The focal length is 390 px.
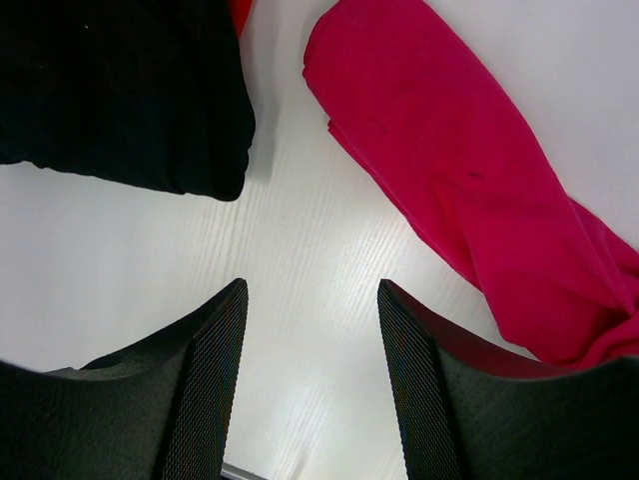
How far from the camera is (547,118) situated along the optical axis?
0.276 m

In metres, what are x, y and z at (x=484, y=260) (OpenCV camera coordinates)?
(0.117, 0.013, 0.280)

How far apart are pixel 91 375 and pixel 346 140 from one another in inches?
10.06

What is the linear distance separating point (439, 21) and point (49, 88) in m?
0.243

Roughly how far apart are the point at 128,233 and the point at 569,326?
1.258 ft

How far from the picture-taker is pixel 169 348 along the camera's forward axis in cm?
8.4

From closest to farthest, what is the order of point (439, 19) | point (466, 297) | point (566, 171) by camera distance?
point (439, 19) → point (566, 171) → point (466, 297)

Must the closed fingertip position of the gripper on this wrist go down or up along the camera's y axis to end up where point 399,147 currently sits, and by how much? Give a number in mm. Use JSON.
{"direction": "up", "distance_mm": 84}

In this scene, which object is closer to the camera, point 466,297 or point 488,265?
point 488,265

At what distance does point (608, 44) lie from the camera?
0.257 metres

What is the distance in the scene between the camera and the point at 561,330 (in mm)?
307

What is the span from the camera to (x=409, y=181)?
10.96 inches

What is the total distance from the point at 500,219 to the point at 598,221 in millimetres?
85

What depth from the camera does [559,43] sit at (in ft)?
0.856

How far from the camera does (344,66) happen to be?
0.867 ft

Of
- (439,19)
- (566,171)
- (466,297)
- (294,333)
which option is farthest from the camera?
(294,333)

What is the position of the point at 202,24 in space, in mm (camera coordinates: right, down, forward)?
(-72, -133, 237)

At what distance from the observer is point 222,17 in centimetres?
24.4

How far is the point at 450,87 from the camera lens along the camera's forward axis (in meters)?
0.260

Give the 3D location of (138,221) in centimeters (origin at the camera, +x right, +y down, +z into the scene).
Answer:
(-16.5, -1.9, 35.3)

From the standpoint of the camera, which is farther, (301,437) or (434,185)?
(301,437)

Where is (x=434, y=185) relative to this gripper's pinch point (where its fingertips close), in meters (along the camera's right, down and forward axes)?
(0.084, -0.058, 0.127)

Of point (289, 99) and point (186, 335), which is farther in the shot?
point (289, 99)

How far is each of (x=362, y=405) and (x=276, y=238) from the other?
18.4 centimetres

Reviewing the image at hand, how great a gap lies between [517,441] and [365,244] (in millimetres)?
273

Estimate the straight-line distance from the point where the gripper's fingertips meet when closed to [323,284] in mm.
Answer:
196

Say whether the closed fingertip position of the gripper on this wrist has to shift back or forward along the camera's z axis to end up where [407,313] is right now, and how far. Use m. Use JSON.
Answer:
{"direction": "back", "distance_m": 0.040}
